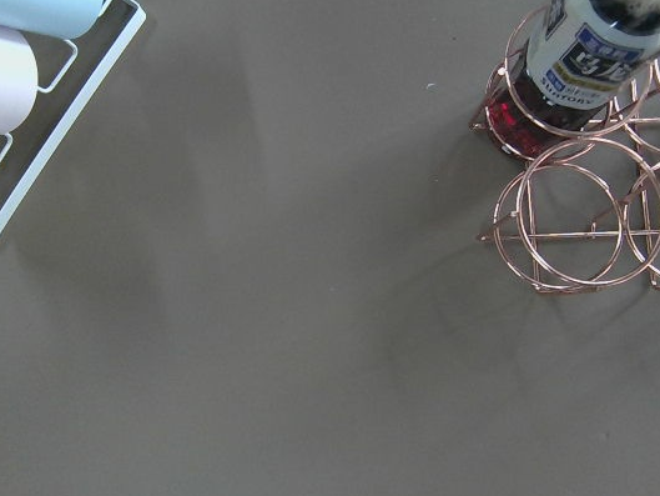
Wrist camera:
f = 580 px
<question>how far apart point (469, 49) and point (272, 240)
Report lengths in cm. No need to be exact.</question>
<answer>22 centimetres.</answer>
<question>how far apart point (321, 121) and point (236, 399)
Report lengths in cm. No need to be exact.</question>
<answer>22 centimetres.</answer>
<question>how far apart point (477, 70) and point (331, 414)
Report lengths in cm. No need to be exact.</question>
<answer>29 centimetres.</answer>
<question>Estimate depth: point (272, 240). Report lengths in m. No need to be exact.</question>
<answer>0.45 metres.</answer>
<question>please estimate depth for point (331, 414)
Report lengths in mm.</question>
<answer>428 millimetres.</answer>
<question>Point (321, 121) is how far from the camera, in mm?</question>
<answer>457 millimetres.</answer>
